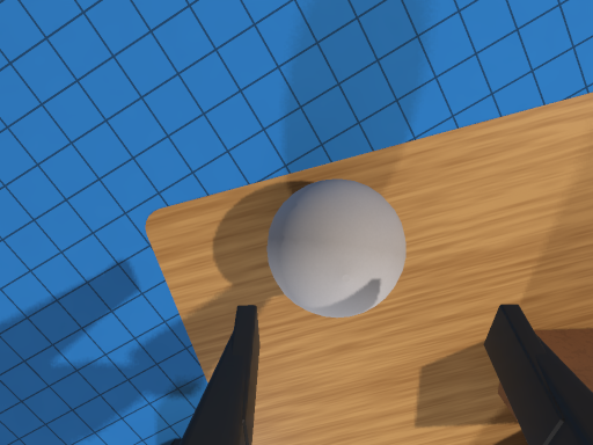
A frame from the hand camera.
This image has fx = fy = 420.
Query: Who is nearer to the camera, the spot at [451, 407] or the ball seen at [336, 248]? Answer in a sentence.
Result: Between the spot at [451, 407] and the ball seen at [336, 248], the one closer to the camera is the ball seen at [336, 248].
Query: Report the depth value at the spot at [131, 179]. Answer in a sentence.
Result: The spot at [131, 179] has a depth from the camera of 189 millimeters.
Query: distance camera the spot at [300, 52]
Answer in a sentence.
Result: The spot at [300, 52] has a depth from the camera of 175 millimeters.
Query: Report the depth value at the spot at [471, 177]. Answer in a sentence.
Result: The spot at [471, 177] appears at a camera distance of 196 millimeters.
